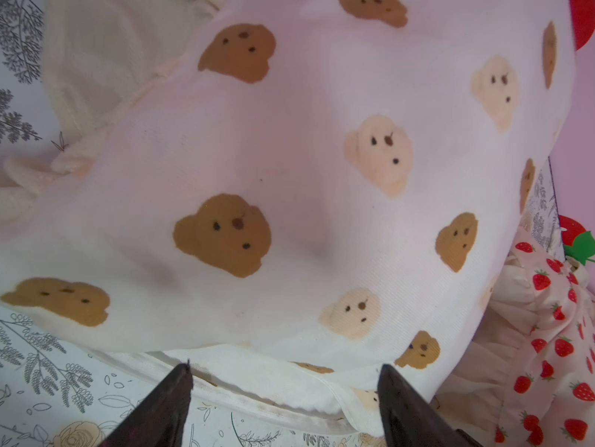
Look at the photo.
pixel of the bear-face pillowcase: (287,174)
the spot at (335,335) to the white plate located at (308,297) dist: White plate not found.
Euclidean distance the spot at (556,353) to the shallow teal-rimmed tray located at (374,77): Not in view.
